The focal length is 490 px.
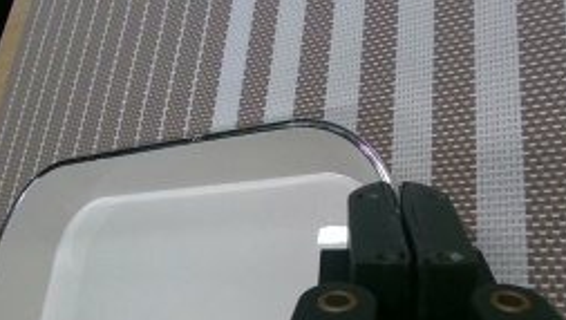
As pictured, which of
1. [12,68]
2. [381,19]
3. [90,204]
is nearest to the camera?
[381,19]

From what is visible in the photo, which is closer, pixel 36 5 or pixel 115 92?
pixel 115 92

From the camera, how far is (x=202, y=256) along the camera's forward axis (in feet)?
0.487

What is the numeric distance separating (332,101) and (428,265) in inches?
3.27

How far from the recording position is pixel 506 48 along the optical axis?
0.120 m

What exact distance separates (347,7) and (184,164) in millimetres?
71

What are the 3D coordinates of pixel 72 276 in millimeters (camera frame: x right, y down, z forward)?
(-75, 43, 186)

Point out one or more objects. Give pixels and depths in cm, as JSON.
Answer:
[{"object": "tray", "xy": [173, 262], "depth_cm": 15.7}]

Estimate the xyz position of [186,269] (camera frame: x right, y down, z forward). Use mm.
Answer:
(-28, 33, 150)

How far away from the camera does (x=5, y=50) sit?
28.9 centimetres

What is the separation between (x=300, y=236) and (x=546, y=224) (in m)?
0.058

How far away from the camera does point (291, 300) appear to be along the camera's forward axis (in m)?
0.115

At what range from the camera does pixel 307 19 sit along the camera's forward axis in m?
0.165

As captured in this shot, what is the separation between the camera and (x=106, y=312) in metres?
0.170

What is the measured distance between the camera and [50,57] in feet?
0.847

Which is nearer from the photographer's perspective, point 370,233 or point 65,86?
point 370,233

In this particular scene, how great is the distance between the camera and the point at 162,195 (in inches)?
6.85

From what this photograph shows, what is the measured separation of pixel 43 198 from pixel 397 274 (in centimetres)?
15.5
